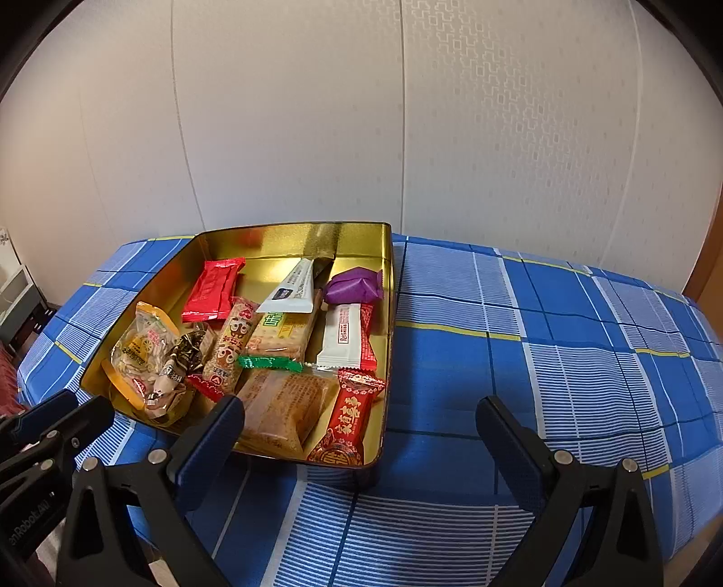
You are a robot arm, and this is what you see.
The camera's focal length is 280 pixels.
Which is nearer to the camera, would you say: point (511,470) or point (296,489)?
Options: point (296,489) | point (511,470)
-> point (511,470)
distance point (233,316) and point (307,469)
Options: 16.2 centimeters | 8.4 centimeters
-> 16.2 centimeters
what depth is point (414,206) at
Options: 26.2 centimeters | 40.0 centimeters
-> 40.0 centimeters
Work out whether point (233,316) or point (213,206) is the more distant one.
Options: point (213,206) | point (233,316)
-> point (213,206)
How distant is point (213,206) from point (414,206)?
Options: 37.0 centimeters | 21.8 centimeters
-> 37.0 centimeters
